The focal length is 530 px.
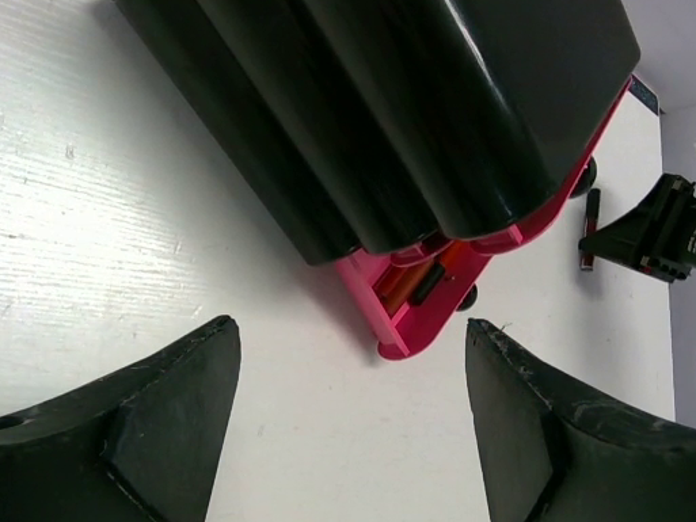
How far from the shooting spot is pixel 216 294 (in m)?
0.32

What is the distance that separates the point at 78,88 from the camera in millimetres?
287

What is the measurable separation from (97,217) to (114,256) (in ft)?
0.07

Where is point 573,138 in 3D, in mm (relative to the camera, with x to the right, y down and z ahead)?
(104, -56, 241)

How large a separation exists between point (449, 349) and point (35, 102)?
1.097 ft

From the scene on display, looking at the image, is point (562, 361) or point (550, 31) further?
point (562, 361)

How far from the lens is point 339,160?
261 mm

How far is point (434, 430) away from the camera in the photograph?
0.42m

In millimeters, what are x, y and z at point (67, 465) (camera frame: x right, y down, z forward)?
(-35, 26, 67)

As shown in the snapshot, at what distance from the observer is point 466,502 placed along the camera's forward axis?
1.428 feet

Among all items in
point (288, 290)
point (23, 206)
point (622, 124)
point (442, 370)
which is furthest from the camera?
point (622, 124)

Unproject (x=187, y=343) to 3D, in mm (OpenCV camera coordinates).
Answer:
(-36, 19, 120)

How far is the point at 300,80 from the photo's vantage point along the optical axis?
0.798 feet

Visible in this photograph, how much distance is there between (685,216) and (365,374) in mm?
350

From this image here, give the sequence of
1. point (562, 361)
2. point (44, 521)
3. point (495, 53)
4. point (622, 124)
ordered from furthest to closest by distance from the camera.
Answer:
point (622, 124) → point (562, 361) → point (495, 53) → point (44, 521)

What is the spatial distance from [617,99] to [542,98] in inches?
4.21

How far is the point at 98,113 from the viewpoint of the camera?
292 millimetres

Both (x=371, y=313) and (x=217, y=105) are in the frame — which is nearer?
(x=217, y=105)

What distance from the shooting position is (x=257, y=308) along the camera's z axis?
0.34 metres

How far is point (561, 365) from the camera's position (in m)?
0.55

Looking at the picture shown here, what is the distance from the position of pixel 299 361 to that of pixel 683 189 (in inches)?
15.94

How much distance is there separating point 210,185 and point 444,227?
0.16 metres

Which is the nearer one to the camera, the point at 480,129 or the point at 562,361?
the point at 480,129
